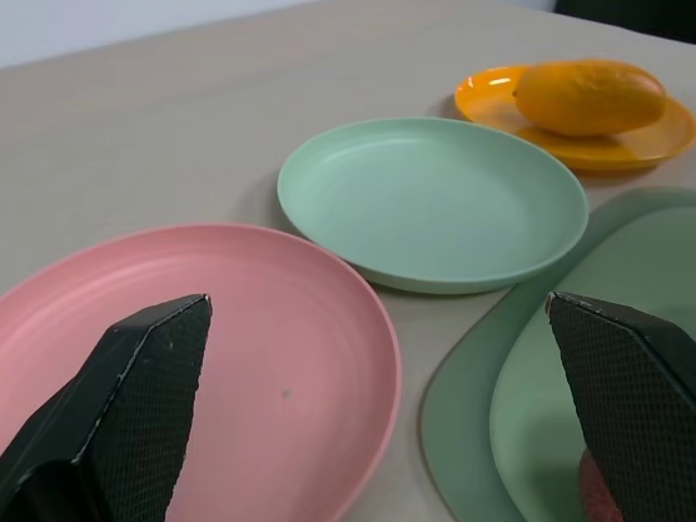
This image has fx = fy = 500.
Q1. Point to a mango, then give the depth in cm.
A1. (x=591, y=98), 37.4 centimeters

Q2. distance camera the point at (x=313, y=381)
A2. 21.4 centimeters

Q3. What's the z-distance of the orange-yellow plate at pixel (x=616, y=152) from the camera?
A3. 38.4 centimeters

